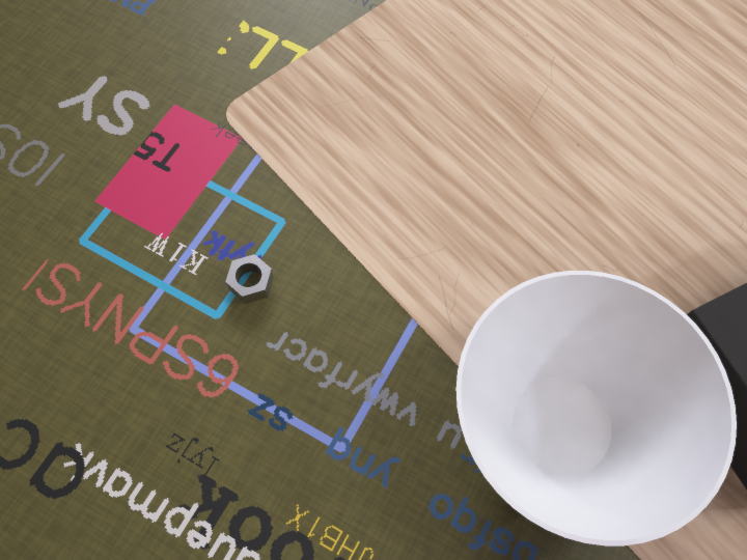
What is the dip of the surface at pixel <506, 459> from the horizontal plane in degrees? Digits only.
57
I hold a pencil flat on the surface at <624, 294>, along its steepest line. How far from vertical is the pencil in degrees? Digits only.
23
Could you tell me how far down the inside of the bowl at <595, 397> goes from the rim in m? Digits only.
0.049
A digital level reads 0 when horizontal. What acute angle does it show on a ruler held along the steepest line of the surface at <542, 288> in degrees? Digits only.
67
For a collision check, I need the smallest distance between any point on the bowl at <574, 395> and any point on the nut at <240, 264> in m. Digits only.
0.105
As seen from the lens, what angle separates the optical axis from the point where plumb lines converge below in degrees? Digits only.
23
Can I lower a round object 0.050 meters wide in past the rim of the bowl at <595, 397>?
Yes
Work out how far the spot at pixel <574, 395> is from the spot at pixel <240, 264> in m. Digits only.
0.166
